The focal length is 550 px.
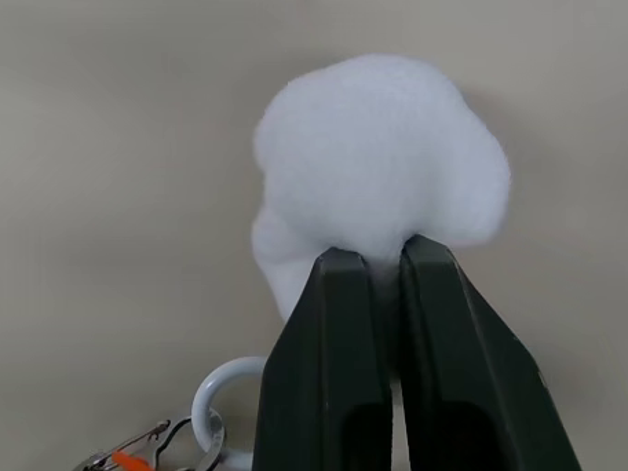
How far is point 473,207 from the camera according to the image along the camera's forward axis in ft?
0.299

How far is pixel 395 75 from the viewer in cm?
9.1

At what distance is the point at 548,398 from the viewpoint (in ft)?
0.211

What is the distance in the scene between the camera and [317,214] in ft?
0.287

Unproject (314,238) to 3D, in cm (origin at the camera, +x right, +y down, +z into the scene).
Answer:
(0.0, 0.1, 9.0)

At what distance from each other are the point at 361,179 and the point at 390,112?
0.043 feet

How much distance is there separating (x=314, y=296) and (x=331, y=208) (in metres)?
0.018

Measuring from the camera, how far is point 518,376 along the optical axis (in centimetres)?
6.5

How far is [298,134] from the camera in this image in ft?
0.295

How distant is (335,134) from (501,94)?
0.054m

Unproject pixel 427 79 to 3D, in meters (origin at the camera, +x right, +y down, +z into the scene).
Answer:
(0.020, -0.027, 0.093)

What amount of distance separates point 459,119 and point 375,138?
1.8 cm

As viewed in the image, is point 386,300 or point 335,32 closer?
point 386,300

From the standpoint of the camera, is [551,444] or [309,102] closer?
[551,444]

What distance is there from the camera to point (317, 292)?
7.4 cm

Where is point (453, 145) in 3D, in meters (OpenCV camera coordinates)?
(0.024, -0.015, 0.091)

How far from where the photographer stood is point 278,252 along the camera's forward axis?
9.6cm

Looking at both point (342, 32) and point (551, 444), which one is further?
point (342, 32)

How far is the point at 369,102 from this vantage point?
8.8cm

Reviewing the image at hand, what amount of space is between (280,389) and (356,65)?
57 millimetres
